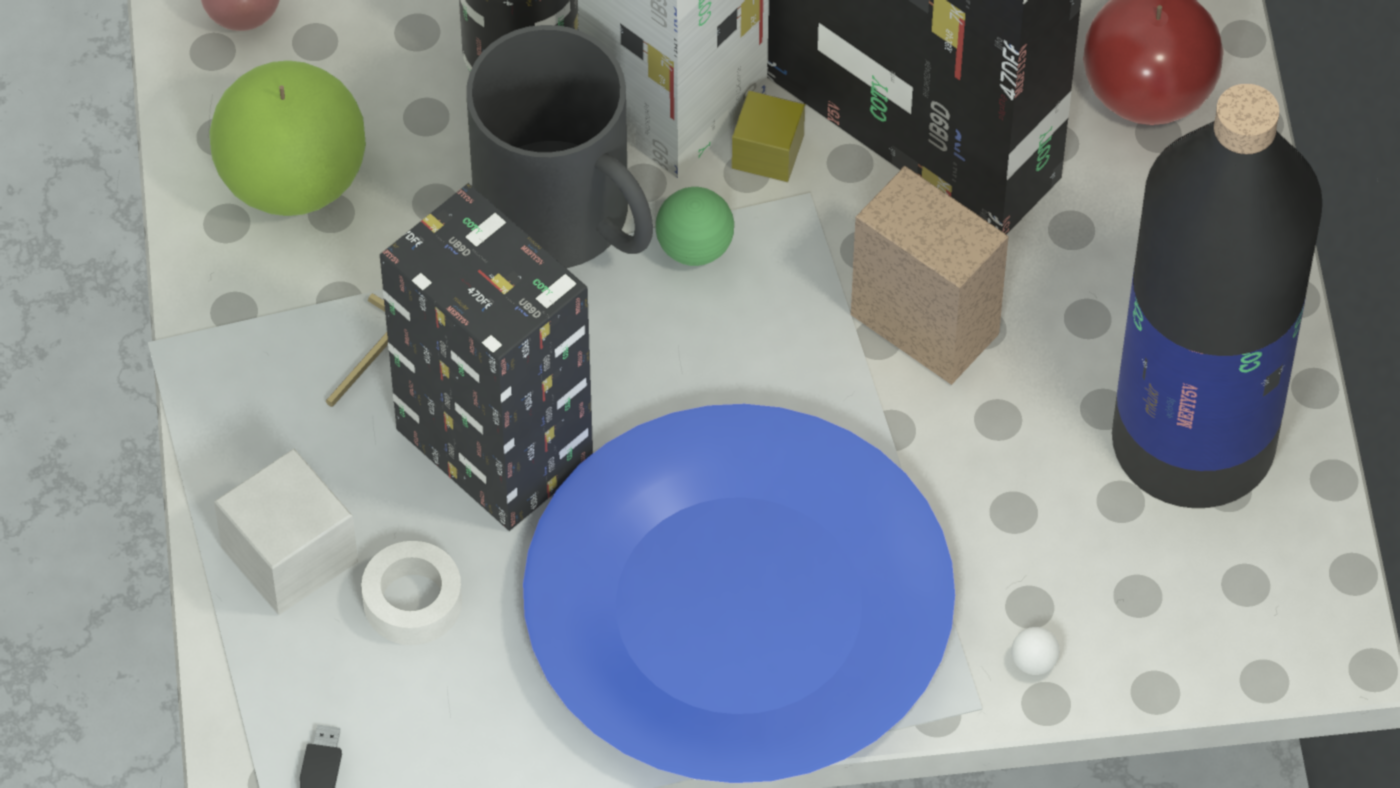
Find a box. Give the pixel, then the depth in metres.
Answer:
[488, 355], 2.584 metres

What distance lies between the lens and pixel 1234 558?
8.930 ft

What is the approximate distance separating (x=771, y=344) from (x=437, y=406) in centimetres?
20.4

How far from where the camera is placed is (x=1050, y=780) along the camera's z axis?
3518 millimetres

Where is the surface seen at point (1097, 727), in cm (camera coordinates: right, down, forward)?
(20.5, 17.2, 267.1)

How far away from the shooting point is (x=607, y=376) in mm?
2777

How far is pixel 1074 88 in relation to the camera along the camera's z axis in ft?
9.43

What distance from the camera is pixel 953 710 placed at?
2674 millimetres

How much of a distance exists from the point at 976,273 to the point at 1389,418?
0.49m

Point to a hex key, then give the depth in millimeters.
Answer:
(363, 362), 2775 millimeters

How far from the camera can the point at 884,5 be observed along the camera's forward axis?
2730mm

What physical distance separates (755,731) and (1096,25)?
45.3 centimetres

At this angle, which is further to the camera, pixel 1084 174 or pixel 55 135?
pixel 55 135

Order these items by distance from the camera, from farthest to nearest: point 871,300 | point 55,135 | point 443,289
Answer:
point 55,135 > point 871,300 > point 443,289

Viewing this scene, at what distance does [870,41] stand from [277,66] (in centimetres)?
32.0

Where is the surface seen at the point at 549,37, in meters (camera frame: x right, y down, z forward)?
(-0.080, -0.190, 2.764)

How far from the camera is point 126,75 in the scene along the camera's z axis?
381.4 centimetres

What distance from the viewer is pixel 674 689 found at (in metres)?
2.68

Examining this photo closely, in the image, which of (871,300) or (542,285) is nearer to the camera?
(542,285)
